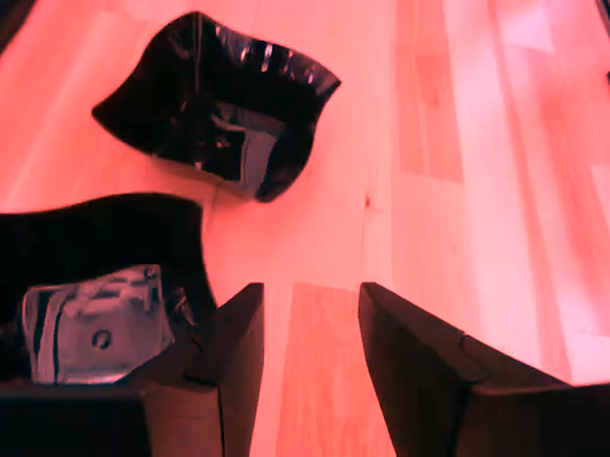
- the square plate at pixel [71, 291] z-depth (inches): 6.1
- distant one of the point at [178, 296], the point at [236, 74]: point at [236, 74]
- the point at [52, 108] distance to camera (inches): 7.5
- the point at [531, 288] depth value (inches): 8.2
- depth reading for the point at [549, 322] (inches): 7.9
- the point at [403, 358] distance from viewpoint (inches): 3.1
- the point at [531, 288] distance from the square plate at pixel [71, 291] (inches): 8.2
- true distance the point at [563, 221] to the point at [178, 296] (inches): 8.1
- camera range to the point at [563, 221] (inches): 9.2
